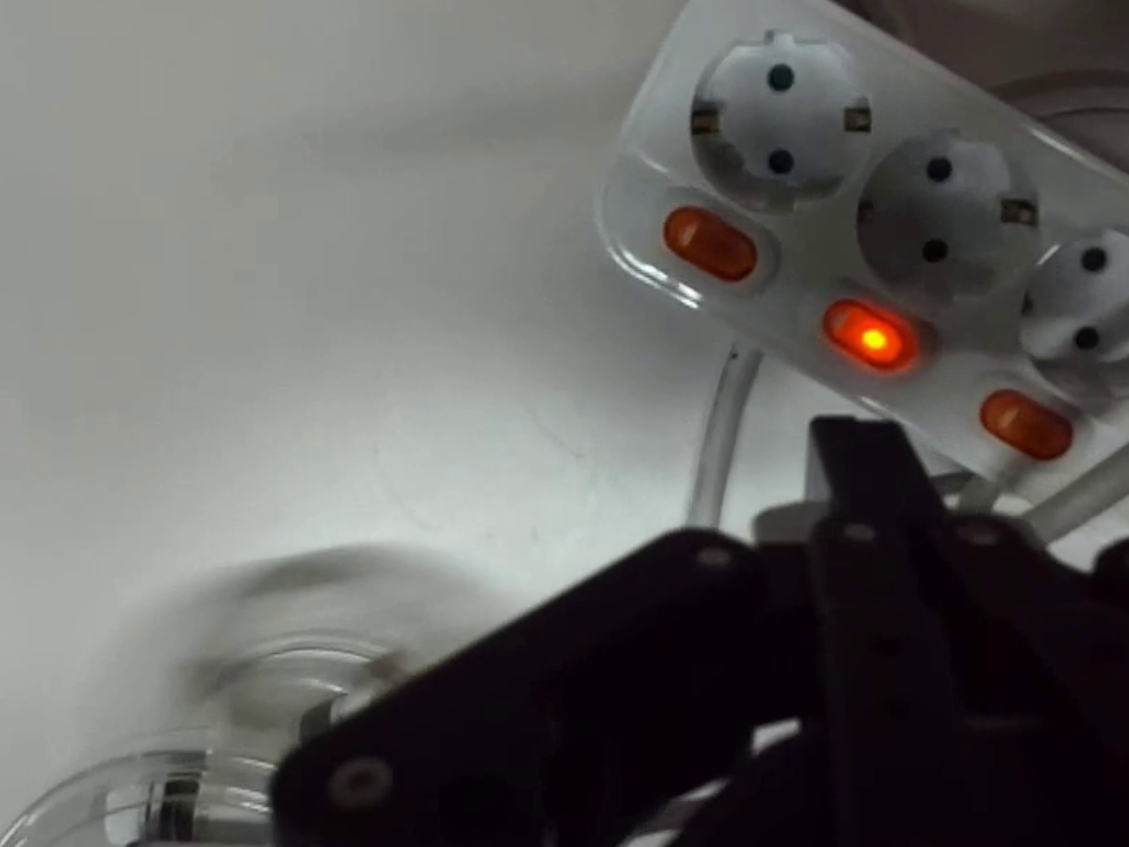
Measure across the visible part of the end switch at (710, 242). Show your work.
Real size ≈ 2.4 cm
Endpoints: (666, 216), (754, 269)
Size in the image = sqrt((754 - 666)^2 + (269 - 216)^2) = 103 px
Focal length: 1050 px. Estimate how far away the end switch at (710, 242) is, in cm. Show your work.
Depth = focal length * real size / size in the image = 1050 * 2.4 / 103 = 24.5 cm
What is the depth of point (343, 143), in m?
0.282
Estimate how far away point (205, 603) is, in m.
0.306
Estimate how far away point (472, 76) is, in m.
0.279
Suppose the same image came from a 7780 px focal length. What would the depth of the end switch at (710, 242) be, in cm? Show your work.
Depth = focal length * real size / size in the image = 7780 * 2.4 / 103 = 181.3 cm
